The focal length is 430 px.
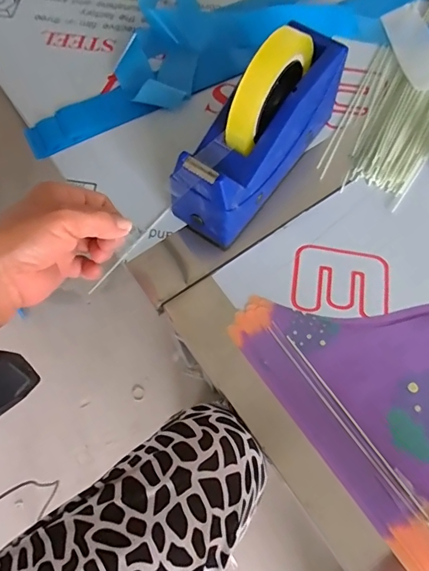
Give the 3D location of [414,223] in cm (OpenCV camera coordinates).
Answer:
(20.5, -6.4, 44.3)

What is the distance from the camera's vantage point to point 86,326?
89.3 cm

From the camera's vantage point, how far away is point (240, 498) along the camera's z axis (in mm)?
334

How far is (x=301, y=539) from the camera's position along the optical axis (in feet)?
2.43

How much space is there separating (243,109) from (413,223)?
8.41 inches

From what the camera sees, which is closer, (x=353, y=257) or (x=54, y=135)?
(x=353, y=257)

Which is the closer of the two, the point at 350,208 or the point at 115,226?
the point at 115,226

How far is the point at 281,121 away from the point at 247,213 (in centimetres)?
9.0

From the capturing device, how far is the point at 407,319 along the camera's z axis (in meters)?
0.41

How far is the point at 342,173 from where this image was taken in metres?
0.46

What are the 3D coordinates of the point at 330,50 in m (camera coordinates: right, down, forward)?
(0.108, -0.218, 0.402)

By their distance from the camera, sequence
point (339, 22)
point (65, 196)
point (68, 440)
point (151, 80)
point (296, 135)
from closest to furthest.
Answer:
point (65, 196)
point (296, 135)
point (151, 80)
point (339, 22)
point (68, 440)

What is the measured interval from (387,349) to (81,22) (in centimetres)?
53.4

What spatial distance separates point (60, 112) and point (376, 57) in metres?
0.38

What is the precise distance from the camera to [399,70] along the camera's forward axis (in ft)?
1.67

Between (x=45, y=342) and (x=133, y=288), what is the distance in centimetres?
20.9

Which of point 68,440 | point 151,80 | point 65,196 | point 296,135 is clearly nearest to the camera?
point 65,196

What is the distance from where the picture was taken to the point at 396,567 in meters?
0.38

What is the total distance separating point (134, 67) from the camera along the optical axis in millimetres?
494

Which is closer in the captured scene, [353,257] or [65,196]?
[65,196]

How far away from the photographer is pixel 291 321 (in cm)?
40.8

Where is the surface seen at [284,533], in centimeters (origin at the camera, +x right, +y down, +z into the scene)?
(12.2, 42.8, 74.7)
